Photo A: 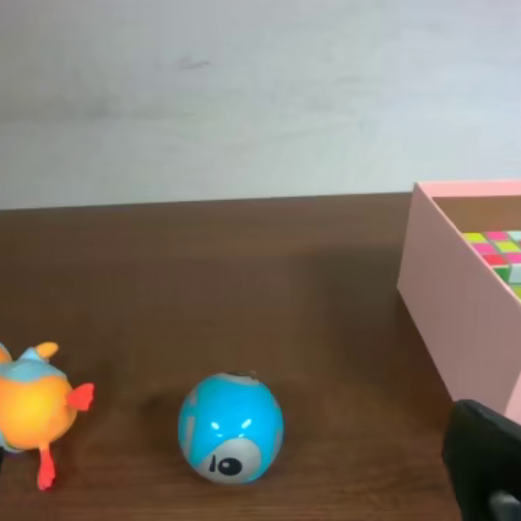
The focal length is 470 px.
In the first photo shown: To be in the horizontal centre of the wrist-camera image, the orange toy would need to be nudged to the right.
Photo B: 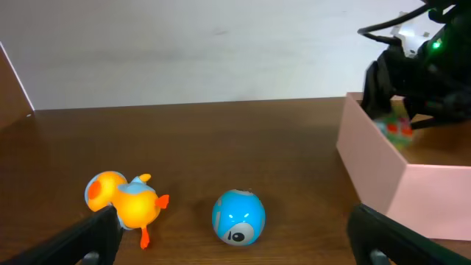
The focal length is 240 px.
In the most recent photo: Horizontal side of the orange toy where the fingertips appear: right
